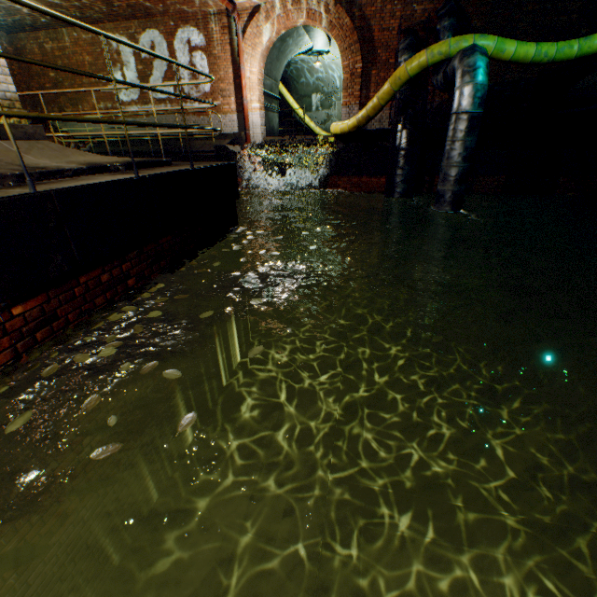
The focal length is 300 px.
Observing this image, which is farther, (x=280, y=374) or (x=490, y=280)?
(x=490, y=280)

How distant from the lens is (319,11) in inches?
389

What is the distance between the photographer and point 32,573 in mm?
2662

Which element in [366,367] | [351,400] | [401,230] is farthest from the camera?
[401,230]

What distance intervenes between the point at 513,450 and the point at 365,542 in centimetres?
373

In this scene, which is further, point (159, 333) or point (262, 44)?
point (262, 44)

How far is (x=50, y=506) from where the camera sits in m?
2.78

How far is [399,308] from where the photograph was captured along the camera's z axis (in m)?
10.4

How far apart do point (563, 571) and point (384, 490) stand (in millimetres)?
2567

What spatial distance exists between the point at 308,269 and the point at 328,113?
43.1 ft

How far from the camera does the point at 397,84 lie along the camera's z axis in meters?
7.90

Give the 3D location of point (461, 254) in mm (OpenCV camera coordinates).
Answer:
(5602, -1525, 10273)

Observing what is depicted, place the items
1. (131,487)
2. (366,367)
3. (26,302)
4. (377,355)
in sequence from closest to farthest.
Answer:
(26,302)
(131,487)
(366,367)
(377,355)

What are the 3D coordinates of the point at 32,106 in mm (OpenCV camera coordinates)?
(-11877, -8549, 13312)

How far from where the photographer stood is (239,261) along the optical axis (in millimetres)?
6613

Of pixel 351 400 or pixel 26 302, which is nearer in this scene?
pixel 26 302

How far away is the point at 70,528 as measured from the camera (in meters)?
3.00

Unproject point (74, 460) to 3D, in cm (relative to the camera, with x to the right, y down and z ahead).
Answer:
(-224, 162, 298)

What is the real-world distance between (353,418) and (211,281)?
14.1ft

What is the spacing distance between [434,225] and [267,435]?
6.17 m

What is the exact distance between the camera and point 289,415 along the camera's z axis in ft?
21.3

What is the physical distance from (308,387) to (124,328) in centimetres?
481

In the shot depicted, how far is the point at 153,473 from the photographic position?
13.9ft
